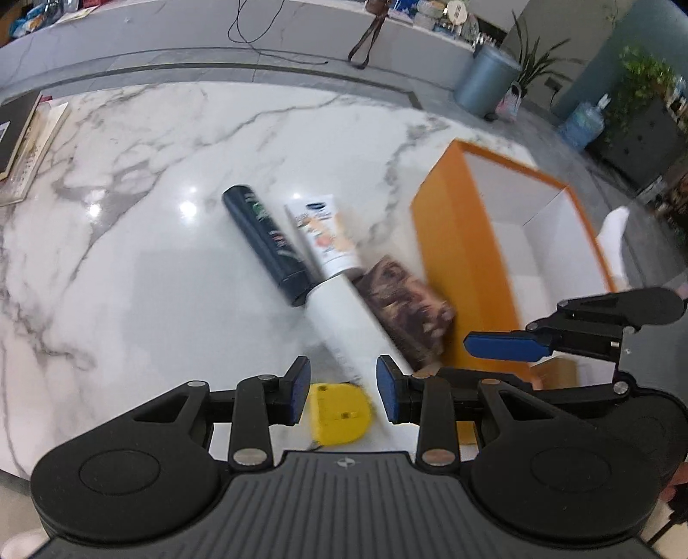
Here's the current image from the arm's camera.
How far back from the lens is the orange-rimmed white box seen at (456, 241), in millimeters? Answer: Approximately 295 millimeters
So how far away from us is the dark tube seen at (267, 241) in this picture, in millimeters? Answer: Approximately 275 millimeters
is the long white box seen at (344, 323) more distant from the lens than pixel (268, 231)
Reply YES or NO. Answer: NO
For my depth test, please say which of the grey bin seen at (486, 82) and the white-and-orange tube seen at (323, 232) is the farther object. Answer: The grey bin
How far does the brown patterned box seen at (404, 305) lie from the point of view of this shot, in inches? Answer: Approximately 10.8 inches
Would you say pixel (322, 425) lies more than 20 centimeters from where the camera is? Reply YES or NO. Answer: YES
